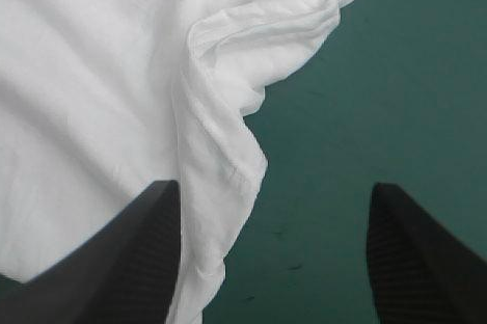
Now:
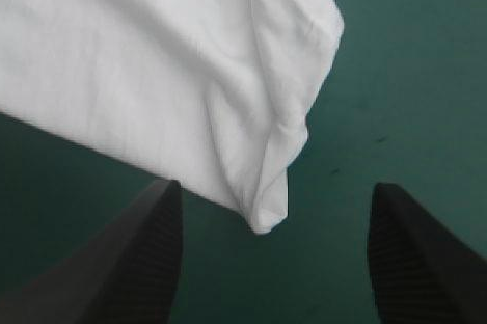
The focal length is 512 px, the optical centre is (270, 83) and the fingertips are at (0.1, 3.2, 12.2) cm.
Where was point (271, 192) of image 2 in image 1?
out of view
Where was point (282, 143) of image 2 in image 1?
[198, 288]
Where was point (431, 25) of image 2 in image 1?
[350, 156]
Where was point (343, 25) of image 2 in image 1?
[266, 165]
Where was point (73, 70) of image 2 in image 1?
out of view
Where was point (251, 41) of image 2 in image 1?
[176, 172]
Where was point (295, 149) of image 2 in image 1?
[210, 293]
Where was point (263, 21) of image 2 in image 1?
[187, 161]
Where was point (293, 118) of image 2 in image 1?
[210, 262]
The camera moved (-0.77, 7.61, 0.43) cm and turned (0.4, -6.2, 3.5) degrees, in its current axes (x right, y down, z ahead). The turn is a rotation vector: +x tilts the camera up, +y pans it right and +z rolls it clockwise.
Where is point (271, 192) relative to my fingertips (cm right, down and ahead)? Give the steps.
Same point in image 1: out of view, so can't triangulate
Depth ≈ 27.6 cm
Right of the camera = (x - centre x) · depth / focal length = (271 - 270) · 27.6 / 512 = 0.1 cm
Down from the camera = (y - centre y) · depth / focal length = (192 - 83) · 27.6 / 512 = 5.9 cm
From the fingertips = (right, down, depth) - fingertips = (0.1, 5.9, 27.6) - (0.1, 3.2, 12.2) = (0.0, 2.7, 15.4) cm
Would closing now pinch that exact spot? no
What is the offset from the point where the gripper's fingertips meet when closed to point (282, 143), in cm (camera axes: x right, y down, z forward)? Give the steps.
Same point in image 1: (198, 288)
Lens distortion: small
Without the rotation = (198, 288) rotated by (-0.4, 6.2, -3.5) degrees = (266, 293)
Disparity in y = 293 - 143 = 150 px
Pixels from centre = 293 - 83 = 210 px
Depth = (focal length · move down - pixels from centre · move ahead) / disparity = (512 · 7.61 - 210 · 0.43) / 150 = (3896.32 - 90.3) / 150 = 3806.02 / 150 = 25.4 cm
Right of the camera = (x - centre x) · depth / focal length = (282 - 270) · 25.4 / 512 = 0.6 cm
Down from the camera = (y - centre y) · depth / focal length = (143 - 83) · 25.4 / 512 = 3.0 cm
From the fingertips = (right, down, depth) - fingertips = (0.6, 3.0, 25.4) - (0.1, 3.2, 12.2) = (0.5, -0.2, 13.2) cm
Would closing now pinch that exact spot? no
